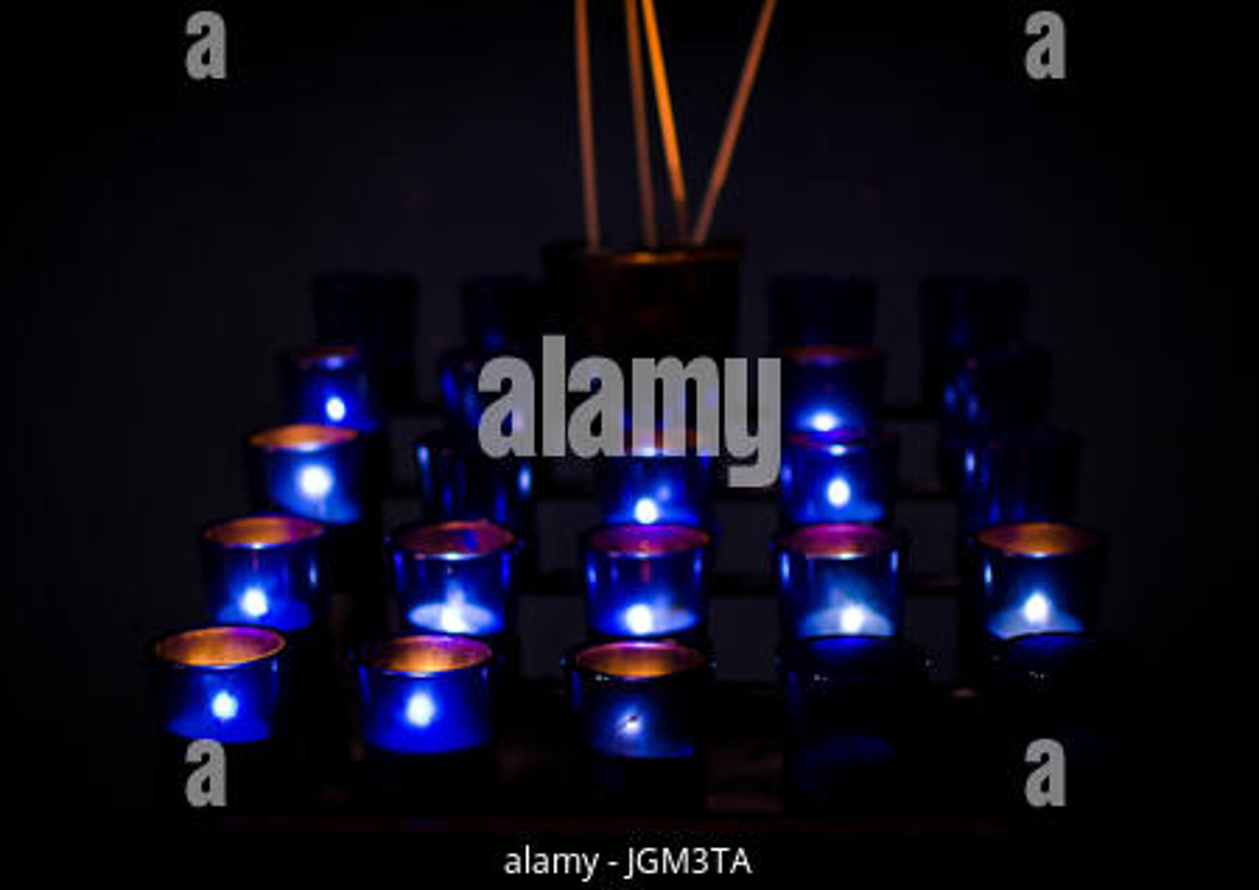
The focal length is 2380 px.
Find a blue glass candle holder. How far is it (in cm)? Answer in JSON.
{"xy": [851, 717], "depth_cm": 96.2}
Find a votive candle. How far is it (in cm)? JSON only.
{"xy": [1036, 577], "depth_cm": 106.2}
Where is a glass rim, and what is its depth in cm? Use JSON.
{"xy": [219, 647], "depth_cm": 103.7}
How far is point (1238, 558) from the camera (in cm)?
153.3
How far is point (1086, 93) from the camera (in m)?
1.462
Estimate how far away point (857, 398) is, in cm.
126.3
